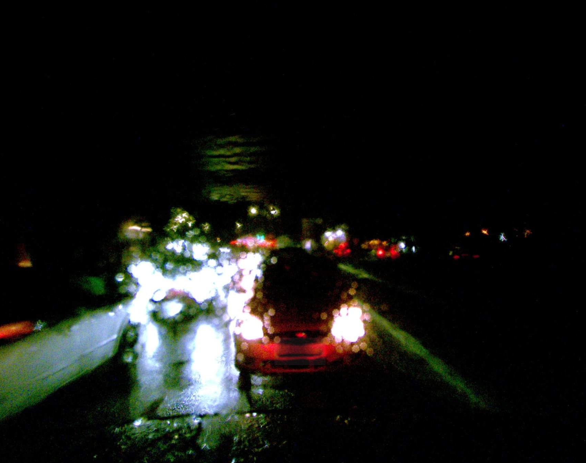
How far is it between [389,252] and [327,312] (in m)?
27.7

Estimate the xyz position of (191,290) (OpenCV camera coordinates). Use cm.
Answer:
(-268, 155, 824)

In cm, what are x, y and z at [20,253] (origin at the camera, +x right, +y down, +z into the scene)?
(-515, 42, 603)

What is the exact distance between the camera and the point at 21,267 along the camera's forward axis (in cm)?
601

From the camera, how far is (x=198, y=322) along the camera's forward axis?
7710 mm

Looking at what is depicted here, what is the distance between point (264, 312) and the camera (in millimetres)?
3964

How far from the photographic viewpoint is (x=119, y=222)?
21.6m

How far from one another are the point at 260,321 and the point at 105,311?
200cm

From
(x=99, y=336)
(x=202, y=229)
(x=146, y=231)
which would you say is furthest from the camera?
(x=202, y=229)

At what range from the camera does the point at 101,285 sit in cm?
428

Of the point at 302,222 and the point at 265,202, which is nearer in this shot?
the point at 265,202

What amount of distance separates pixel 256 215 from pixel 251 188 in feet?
207

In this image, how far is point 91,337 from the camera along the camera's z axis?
353 cm

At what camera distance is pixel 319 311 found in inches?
160

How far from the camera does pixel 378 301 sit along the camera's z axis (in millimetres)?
8403

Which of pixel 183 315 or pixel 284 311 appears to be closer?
pixel 284 311

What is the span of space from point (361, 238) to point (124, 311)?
71.7m

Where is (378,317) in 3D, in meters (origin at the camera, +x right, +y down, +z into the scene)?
(1.87, 1.87, 6.63)

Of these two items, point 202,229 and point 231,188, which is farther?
point 202,229

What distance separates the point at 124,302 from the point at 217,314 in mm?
4001

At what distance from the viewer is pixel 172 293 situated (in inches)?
319

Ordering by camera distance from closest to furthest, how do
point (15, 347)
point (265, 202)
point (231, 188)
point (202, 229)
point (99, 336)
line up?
point (15, 347) → point (99, 336) → point (231, 188) → point (265, 202) → point (202, 229)

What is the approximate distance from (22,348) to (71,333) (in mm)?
728
